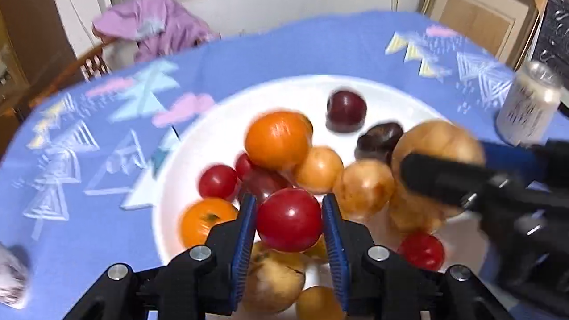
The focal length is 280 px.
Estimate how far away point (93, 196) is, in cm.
23.1
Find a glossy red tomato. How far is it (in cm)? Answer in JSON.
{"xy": [288, 219], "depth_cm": 10.9}
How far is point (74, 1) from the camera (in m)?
0.860
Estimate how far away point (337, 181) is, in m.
0.186
